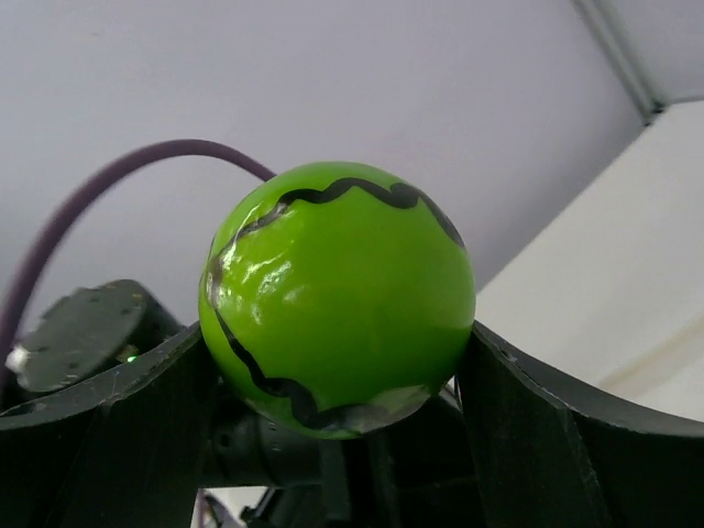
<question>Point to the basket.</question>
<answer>I don't see the basket anywhere in the frame.</answer>
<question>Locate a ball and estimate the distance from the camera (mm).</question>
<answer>column 342, row 297, 99 mm</answer>
